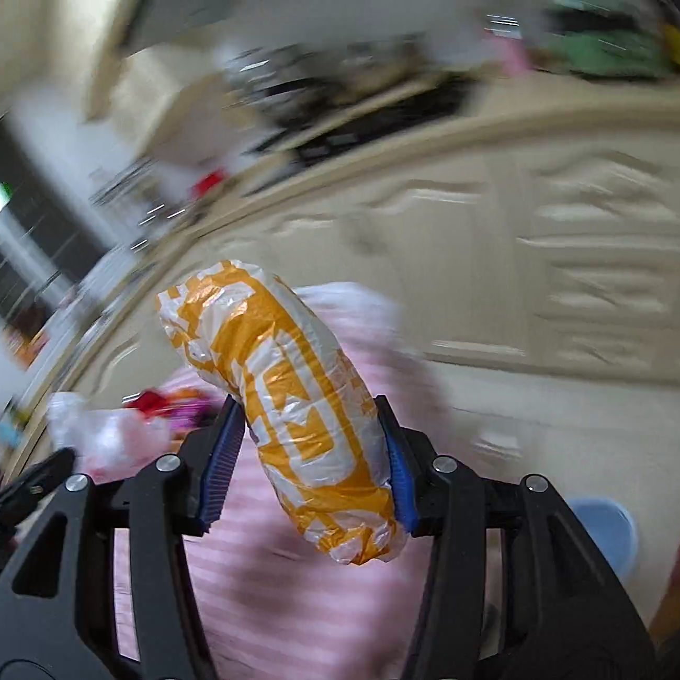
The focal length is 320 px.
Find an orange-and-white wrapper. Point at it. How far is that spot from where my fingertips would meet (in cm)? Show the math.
Where the fingertips would meet: pixel (310, 412), depth ≈ 12.9 cm
Orange-and-white wrapper: pixel (301, 414), depth ≈ 9.3 cm
Forward = object depth - fingertip depth = 9.3 - 12.9 = -3.6 cm
Right of the fingertips ≈ -0.3 cm
Down from the fingertips ≈ -1.0 cm
Straight-line distance = sqrt(forward^2 + right^2 + down^2) = sqrt((-3.6)^2 + (-0.3)^2 + (-1.0)^2) = 3.7 cm
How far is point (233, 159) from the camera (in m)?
1.653
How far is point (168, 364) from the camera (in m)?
1.287
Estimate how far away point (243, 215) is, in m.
1.016
